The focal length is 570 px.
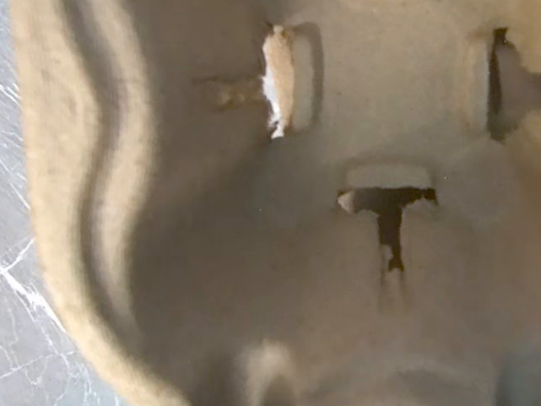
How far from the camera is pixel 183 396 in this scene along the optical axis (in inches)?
3.67

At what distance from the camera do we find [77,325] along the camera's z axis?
0.091 meters

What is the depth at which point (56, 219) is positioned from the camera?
0.285 feet

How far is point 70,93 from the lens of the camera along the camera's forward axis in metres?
0.081

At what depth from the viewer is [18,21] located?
0.081 m

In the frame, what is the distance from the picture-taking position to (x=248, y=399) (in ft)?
0.314

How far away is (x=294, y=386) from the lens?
9.1 centimetres
